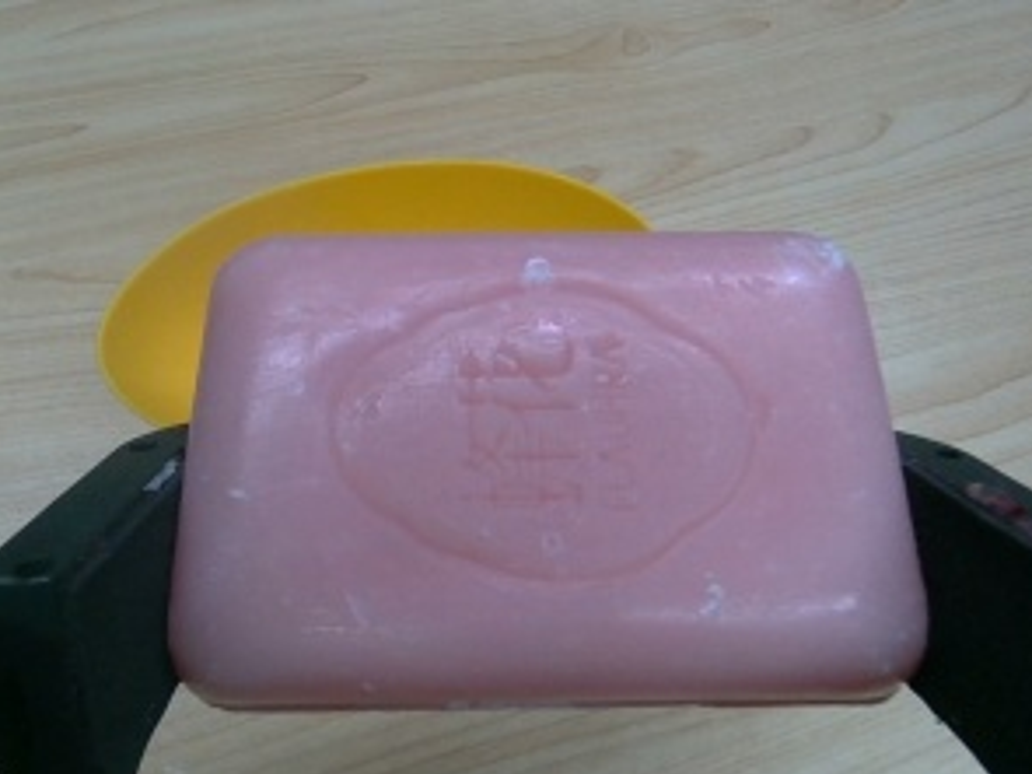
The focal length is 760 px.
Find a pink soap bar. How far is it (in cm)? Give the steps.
Pixel: (543, 492)
Endpoints: (187, 471), (897, 471)
Size in the image = 897 − 187 = 710 px
Actual size ≈ 7.4 cm
Depth = focal length × actual size / size in the image = 760 × 7.4 / 710 = 7.9 cm
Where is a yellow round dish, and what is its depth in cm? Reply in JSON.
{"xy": [432, 197], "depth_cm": 18.7}
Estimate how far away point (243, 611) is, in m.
0.07
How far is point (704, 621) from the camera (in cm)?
7.2
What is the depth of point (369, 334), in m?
0.08
